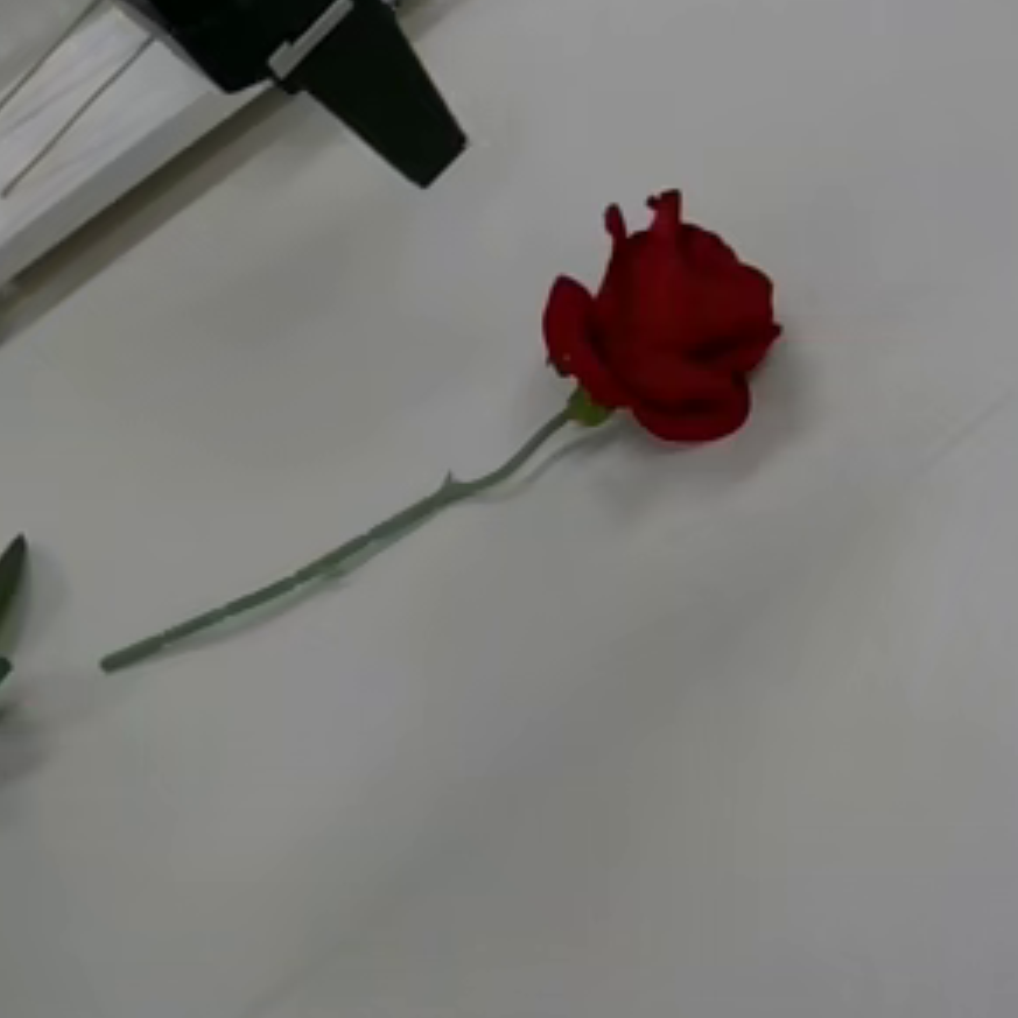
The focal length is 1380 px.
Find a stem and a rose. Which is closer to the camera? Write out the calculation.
Stem: at (453, 488), depth ≈ 55.1 cm
Rose: at (673, 330), depth ≈ 48.9 cm
Compare the depths: 48.9 < 55.1
Closer: rose
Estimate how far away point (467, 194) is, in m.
0.663
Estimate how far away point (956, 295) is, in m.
0.503
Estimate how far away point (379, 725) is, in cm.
49.9
